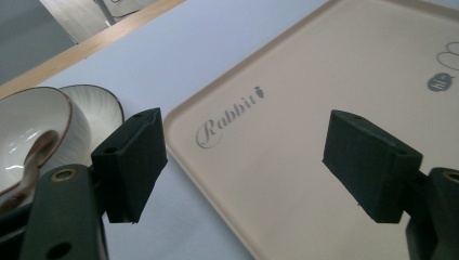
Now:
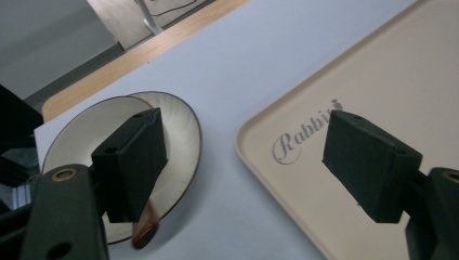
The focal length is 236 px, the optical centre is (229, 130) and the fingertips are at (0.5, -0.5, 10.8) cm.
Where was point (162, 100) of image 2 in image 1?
[92, 93]
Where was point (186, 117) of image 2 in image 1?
[114, 109]
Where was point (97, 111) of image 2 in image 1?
[5, 105]
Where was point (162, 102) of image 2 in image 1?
[92, 95]
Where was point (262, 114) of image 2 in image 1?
[188, 102]
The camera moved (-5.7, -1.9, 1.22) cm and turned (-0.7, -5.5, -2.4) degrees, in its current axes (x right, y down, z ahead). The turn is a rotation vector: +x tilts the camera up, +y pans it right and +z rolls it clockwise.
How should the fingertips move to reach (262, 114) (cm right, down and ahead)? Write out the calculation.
In image 1: (188, 102)
Lens distortion: small
Without the rotation = (188, 102) rotated by (0.7, 5.5, 2.4) degrees = (212, 98)
Disparity in x = 212 − 262 = -50 px
Pixels from centre = 212 − 229 = -17 px
Depth = (focal length × move right − pixels from centre × move ahead) ÷ disparity = (236 × (-5.7) − (-17) × 1.22) ÷ (-50) = (-1345.2 − (-20.74)) ÷ (-50) = -1324.46 ÷ (-50) = 26.5 cm
Right of the camera = (x − centre x) × depth ÷ focal length = (262 − 229) × 26.5 ÷ 236 = 3.7 cm
Down from the camera = (y − centre y) × depth ÷ focal length = (114 − 130) × 26.5 ÷ 236 = -1.8 cm
Offset = (right, down, depth) − fingertips = (3.7, -1.8, 26.5) − (0.5, -0.5, 10.8) = (3.2, -1.3, 15.7) cm
Between the fingers? no
